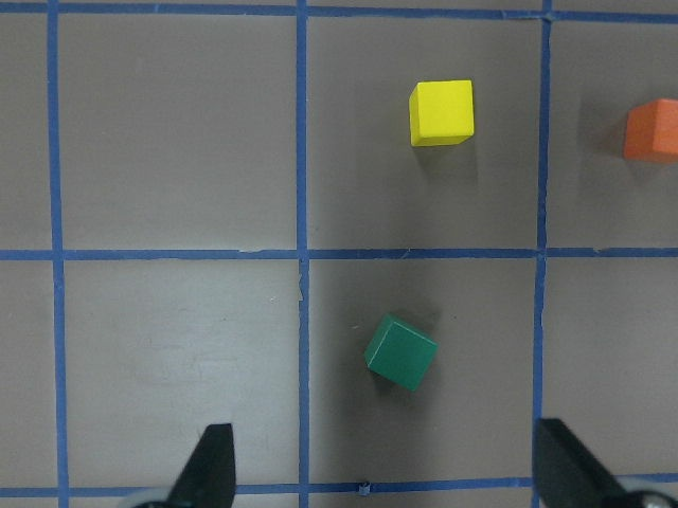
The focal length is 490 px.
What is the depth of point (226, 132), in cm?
48.2
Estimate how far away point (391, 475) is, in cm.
50.3
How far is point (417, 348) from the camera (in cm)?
44.9
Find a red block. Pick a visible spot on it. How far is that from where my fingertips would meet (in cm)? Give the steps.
Where the fingertips would meet: at (379, 431), depth ≈ 16.0 cm
Red block: at (650, 142), depth ≈ 45.6 cm
Forward = object depth - fingertip depth = 45.6 - 16.0 = 29.6 cm
Right of the fingertips ≈ 27.5 cm
Down from the fingertips ≈ -16.3 cm
Total distance = √(forward² + right² + down²) = √(29.6² + 27.5² + (-16.3)²) = 43.6 cm
